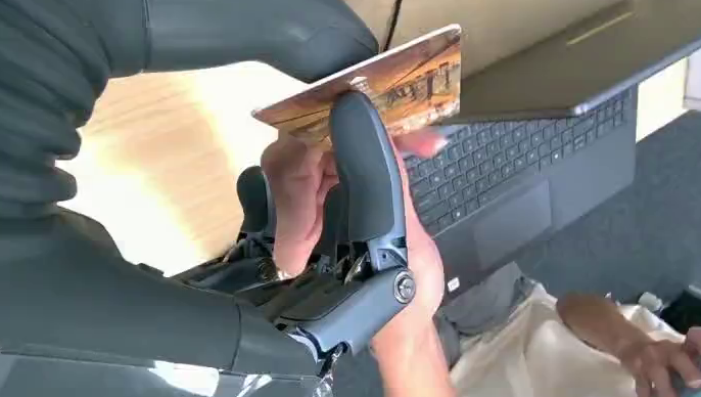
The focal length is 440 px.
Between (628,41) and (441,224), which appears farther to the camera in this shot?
(441,224)

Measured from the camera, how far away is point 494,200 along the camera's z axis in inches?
20.32

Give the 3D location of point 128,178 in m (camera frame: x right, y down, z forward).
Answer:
(-0.175, -0.016, 0.360)

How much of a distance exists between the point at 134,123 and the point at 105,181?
51 mm

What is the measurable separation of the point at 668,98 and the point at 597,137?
199 mm

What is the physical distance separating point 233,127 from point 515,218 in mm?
359

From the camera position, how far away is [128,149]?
352 millimetres

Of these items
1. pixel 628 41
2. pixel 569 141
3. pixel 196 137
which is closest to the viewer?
pixel 628 41

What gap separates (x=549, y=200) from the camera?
1.843ft

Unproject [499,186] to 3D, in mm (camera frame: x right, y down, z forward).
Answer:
(176, -14, 513)

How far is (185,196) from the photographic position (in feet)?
1.27

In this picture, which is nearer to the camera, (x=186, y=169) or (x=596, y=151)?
(x=186, y=169)

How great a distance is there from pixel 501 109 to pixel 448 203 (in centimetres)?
25.5

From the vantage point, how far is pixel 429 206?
47.7 cm

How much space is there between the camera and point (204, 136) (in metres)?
0.38

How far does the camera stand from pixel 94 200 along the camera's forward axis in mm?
355

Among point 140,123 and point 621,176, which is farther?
point 621,176

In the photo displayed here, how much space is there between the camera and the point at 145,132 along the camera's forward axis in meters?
0.35

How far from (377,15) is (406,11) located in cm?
2.9

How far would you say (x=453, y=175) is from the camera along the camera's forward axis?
0.47 meters

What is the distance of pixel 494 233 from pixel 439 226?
90 mm

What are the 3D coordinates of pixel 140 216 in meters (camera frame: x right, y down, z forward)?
(-0.173, 0.015, 0.376)

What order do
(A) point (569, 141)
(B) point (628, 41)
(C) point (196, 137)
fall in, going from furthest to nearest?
1. (A) point (569, 141)
2. (C) point (196, 137)
3. (B) point (628, 41)
